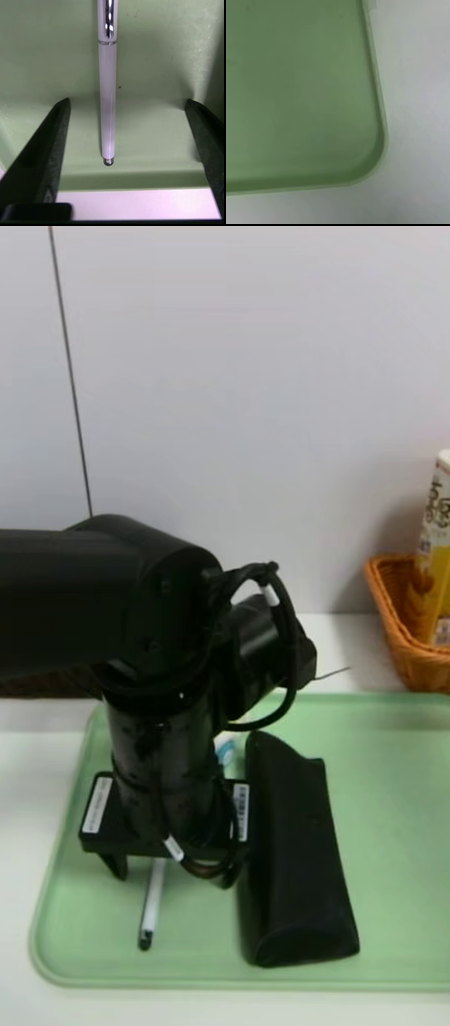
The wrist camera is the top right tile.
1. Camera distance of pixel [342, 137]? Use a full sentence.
The distance from the camera to pixel [342, 137] is 0.309 m.
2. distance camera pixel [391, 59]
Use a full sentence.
The distance from the camera to pixel [391, 59] is 0.292 m.
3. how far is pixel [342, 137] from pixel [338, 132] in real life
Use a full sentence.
Going straight from pixel [338, 132] to pixel [342, 137] covers 0.004 m.
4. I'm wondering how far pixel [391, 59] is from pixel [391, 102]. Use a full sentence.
The Euclidean distance from pixel [391, 102] to pixel [391, 59] measures 0.028 m.
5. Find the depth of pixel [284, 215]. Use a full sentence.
The camera is separated from pixel [284, 215] by 0.333 m.
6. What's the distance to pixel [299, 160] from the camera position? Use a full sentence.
Pixel [299, 160] is at a depth of 0.318 m.
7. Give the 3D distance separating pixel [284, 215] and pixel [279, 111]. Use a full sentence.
Measured point to point, pixel [284, 215] and pixel [279, 111] are 0.077 m apart.
